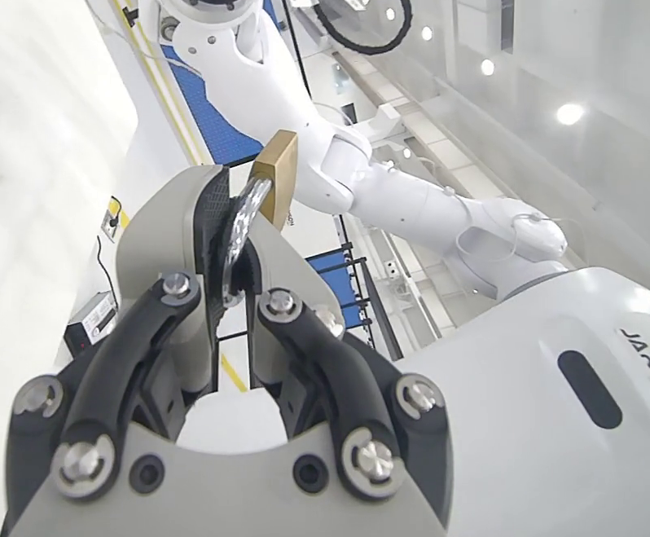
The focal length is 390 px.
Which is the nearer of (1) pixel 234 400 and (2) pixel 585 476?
(2) pixel 585 476

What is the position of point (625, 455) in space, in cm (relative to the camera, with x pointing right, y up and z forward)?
(23.7, -14.7, 36.6)

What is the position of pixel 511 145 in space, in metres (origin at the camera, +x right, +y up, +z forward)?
(3.219, 2.145, 7.224)

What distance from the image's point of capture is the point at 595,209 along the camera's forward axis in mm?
7190

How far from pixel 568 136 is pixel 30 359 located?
837.4cm

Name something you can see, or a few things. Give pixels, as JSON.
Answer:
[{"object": "brass rectangular padlock", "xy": [279, 170]}]

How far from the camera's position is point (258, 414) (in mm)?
476

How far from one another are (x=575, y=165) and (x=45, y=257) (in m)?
8.43

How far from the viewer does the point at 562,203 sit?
7.40 metres

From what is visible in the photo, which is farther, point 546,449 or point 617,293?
point 617,293

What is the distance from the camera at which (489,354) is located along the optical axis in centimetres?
45.9

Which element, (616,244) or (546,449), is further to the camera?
(616,244)

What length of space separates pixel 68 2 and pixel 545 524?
2.525ft

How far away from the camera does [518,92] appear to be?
7.29m

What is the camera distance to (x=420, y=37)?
7.64 metres

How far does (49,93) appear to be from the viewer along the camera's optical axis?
1.108ft

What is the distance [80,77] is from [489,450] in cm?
60.9

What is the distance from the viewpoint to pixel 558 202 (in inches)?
293.33
